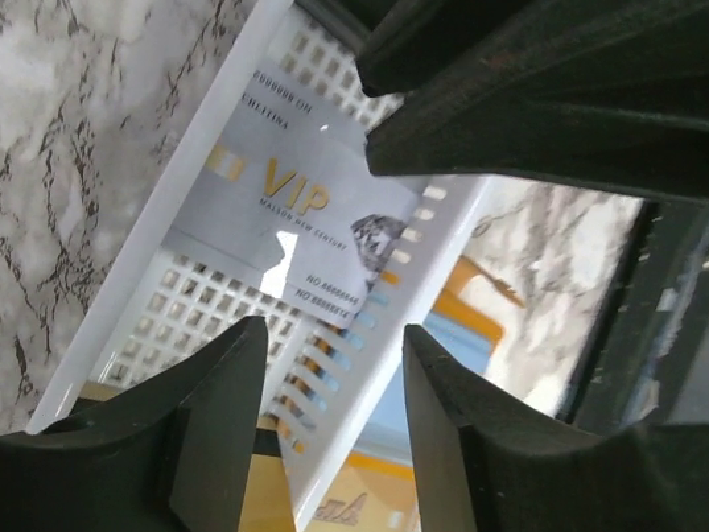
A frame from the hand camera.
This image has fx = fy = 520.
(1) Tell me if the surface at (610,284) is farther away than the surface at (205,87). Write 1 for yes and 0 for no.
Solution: 1
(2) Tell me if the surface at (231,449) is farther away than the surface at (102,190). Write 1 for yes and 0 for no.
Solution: 0
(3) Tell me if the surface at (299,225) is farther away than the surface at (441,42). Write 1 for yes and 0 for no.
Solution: 1
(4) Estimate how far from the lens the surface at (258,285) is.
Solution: approx. 188 millimetres
